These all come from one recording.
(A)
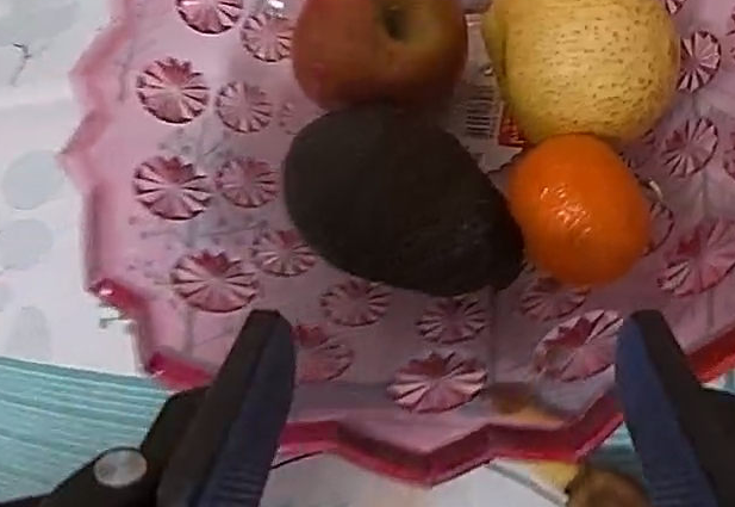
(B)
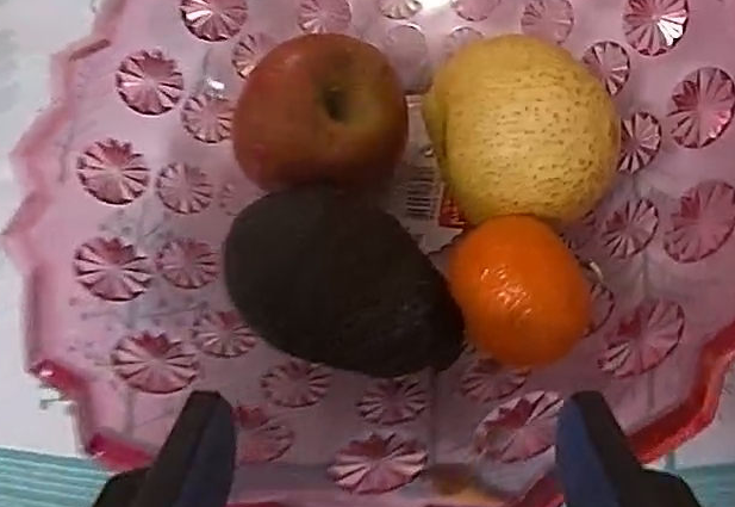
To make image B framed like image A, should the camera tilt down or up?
down
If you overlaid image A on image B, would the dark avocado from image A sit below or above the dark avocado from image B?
above
